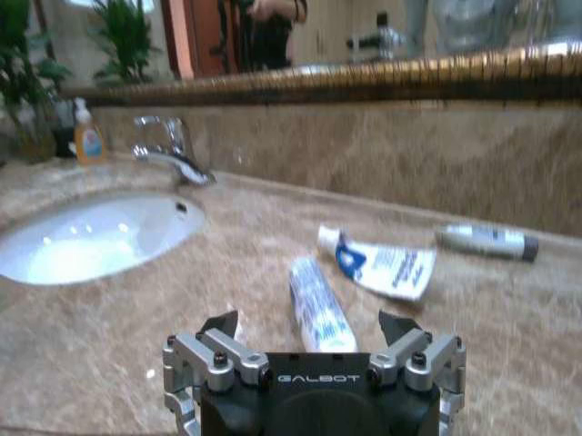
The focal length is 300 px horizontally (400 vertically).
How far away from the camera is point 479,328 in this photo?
10.63 inches

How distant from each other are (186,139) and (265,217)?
30.1 centimetres

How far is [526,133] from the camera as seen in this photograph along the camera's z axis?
37.9 cm

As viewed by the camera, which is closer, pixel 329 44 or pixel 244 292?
pixel 244 292

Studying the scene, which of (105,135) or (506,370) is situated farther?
(105,135)

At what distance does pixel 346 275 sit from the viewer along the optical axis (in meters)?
0.355

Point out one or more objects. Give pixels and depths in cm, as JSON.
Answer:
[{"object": "sachet", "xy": [386, 267], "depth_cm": 33.5}, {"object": "white tube", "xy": [318, 314], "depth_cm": 24.4}]

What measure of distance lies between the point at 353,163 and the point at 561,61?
0.287 metres

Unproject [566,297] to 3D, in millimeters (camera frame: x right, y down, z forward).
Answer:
(271, 54, 292)

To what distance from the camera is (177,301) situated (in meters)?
0.339

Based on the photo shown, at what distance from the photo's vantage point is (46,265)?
52.0 centimetres

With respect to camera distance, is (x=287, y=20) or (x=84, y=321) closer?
(x=84, y=321)

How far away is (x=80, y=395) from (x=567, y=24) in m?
1.416

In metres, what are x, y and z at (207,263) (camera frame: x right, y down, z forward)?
(-0.116, 0.040, 0.402)

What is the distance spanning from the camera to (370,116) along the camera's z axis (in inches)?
19.65

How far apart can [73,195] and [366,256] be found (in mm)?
744

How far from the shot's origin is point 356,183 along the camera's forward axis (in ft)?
1.774

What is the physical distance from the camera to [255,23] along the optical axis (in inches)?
64.46
